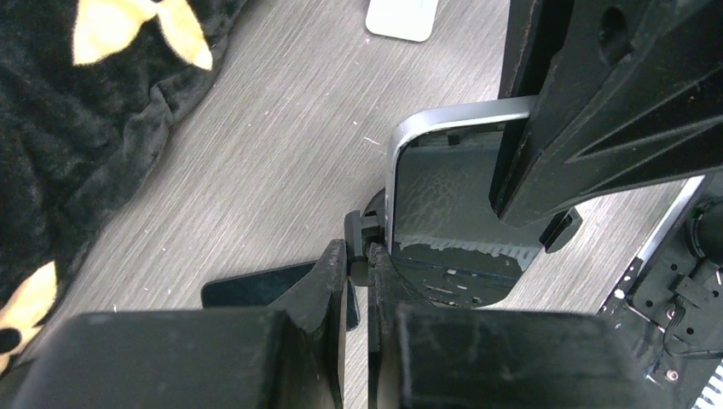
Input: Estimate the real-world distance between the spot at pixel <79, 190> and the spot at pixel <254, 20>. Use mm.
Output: Roughly 237 mm in a straight line.
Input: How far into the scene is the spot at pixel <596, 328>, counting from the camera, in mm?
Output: Depth: 34 mm.
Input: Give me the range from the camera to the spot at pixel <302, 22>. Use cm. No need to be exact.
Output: Roughly 38 cm.
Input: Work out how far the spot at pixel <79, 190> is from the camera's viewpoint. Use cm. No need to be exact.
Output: 32 cm, roughly.
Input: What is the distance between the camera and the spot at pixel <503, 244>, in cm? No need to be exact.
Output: 15 cm, roughly.
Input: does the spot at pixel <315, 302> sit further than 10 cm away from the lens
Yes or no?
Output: no
